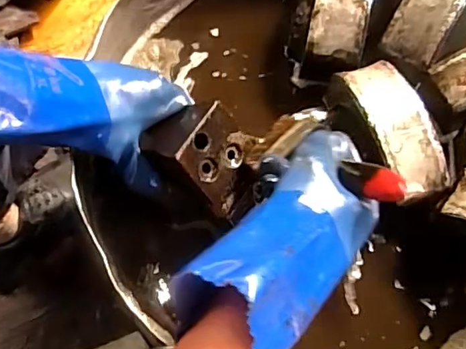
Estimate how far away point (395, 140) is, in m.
0.515
